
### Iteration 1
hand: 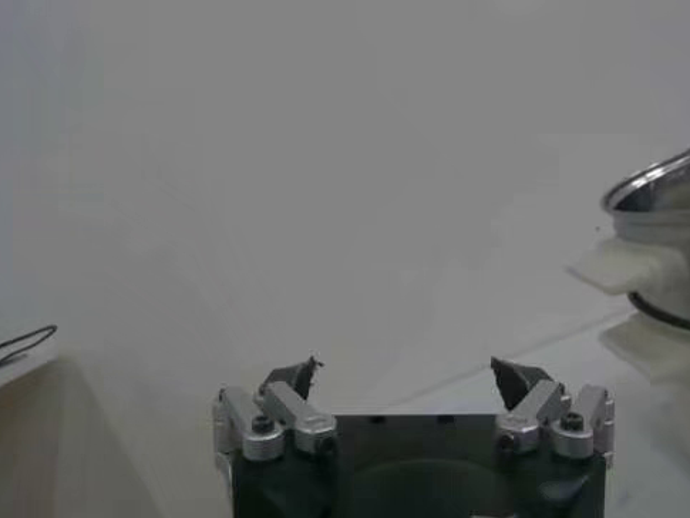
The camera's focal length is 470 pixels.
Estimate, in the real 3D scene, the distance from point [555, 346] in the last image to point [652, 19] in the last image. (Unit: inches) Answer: 17.5
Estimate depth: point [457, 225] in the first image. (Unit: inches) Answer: 24.7

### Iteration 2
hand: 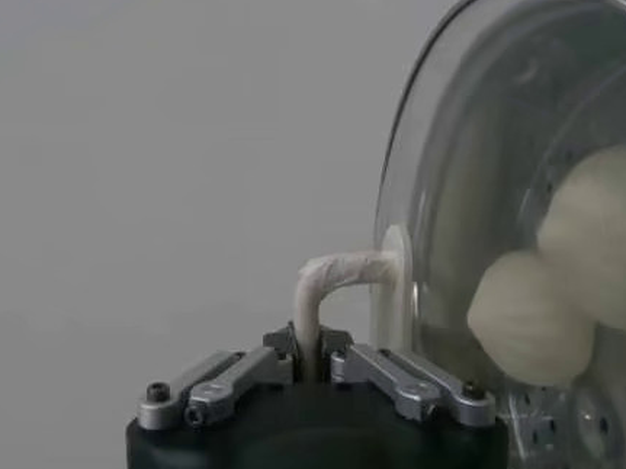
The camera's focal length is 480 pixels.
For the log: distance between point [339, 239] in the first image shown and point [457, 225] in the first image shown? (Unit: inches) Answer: 6.3
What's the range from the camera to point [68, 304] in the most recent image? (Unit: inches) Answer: 20.2
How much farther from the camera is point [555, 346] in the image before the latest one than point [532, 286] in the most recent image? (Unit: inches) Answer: 14.8
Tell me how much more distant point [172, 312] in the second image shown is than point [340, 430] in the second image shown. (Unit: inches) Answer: 15.3
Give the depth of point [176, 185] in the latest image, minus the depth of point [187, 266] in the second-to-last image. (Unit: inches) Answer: -5.0
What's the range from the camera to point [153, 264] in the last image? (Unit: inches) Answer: 20.7
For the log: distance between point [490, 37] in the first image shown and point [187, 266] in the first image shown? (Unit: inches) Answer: 19.6
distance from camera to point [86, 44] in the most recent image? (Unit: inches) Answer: 19.4
